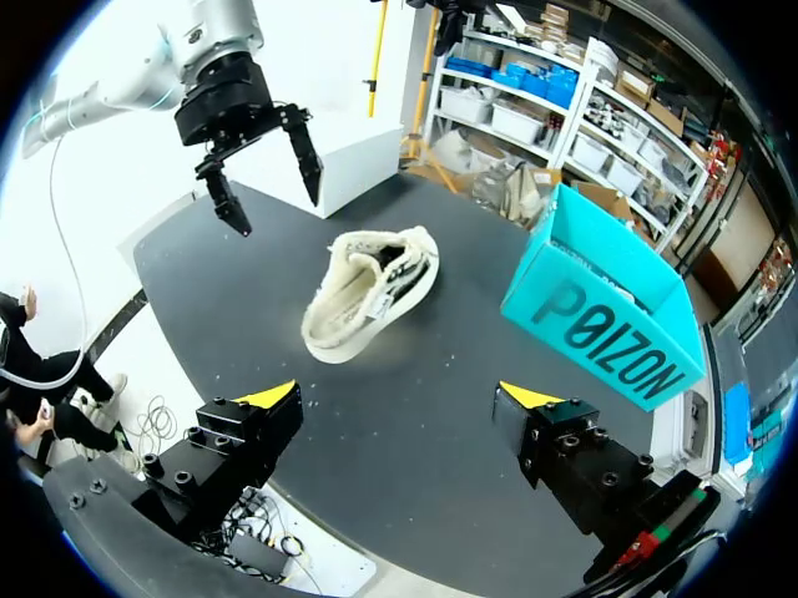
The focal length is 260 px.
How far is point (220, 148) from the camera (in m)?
0.187
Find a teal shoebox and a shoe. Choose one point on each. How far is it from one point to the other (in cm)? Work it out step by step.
Teal shoebox: pixel (571, 242), depth: about 49.6 cm
Shoe: pixel (380, 274), depth: about 31.1 cm
Difference across the image: about 42.5 cm
Depth difference = 49.6 - 31.1 = 18.5 cm
Distance = sqrt(difference across the image^2 + depth difference^2) = sqrt(42.5^2 + 18.5^2) = 46.4 cm
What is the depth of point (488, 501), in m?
0.228
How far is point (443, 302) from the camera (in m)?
0.408
